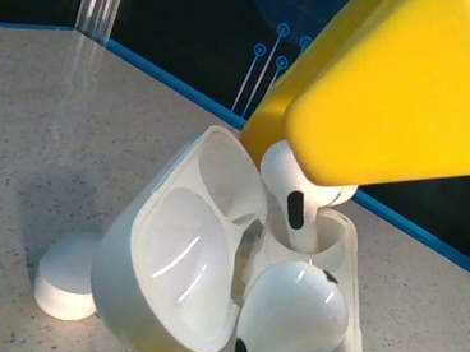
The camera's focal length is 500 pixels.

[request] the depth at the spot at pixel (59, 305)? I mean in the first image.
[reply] 0.266 m
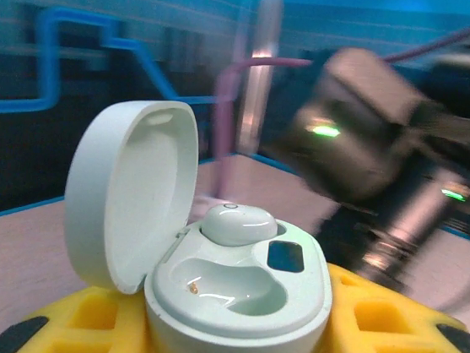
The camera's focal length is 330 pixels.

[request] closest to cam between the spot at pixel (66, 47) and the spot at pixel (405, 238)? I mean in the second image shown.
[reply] the spot at pixel (405, 238)
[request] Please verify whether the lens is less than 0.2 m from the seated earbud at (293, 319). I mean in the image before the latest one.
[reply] yep
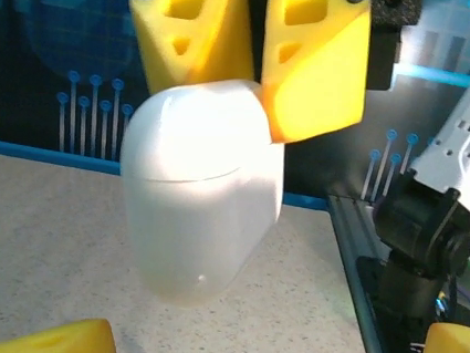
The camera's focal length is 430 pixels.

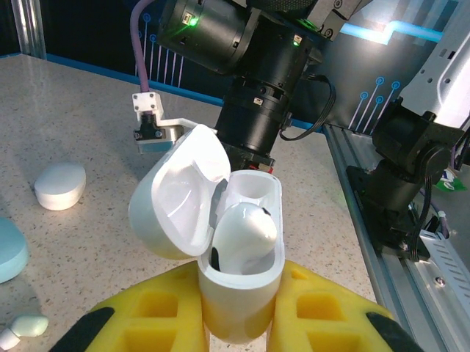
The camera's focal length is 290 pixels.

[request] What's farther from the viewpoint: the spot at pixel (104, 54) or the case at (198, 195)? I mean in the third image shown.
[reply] the spot at pixel (104, 54)
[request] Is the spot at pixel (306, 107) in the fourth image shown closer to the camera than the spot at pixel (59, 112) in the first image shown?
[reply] nope
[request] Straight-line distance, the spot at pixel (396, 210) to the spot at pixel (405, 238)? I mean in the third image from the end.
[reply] 0.016 m
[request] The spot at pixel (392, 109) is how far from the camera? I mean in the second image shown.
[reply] 0.165 m
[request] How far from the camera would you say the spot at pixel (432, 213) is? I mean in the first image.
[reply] 0.648 m
